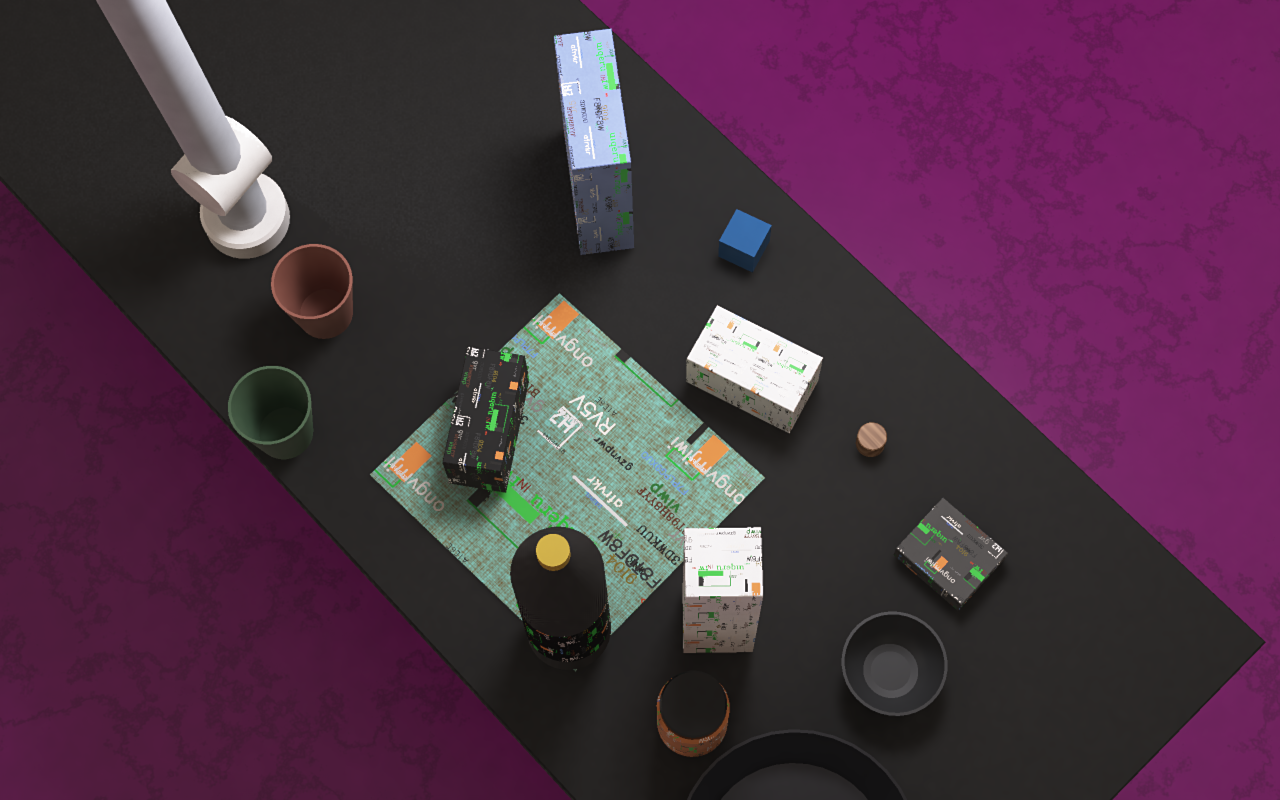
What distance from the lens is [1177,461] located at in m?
2.820

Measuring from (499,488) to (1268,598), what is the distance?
119.7 cm

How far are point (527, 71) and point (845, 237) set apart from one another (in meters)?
0.773

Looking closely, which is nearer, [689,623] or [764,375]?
[689,623]

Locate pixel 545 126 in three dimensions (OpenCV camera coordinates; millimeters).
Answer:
(-107, -311, 2289)

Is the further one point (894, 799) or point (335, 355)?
point (335, 355)

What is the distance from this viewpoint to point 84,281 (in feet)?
9.621

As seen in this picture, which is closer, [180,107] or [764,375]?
[180,107]

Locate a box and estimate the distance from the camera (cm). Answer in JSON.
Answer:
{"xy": [486, 419], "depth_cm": 209.1}

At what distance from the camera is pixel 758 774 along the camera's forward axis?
2.040 metres

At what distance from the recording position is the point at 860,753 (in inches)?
78.98

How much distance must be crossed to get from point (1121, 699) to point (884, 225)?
3.457 ft

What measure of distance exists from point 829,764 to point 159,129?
1.034 m

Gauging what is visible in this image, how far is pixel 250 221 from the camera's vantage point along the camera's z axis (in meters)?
2.198

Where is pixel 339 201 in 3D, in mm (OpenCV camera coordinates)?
(-337, -223, 2261)

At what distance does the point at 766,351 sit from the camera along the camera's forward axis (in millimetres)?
2119

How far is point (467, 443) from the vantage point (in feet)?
6.833

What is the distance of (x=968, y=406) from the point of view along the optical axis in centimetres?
217.1
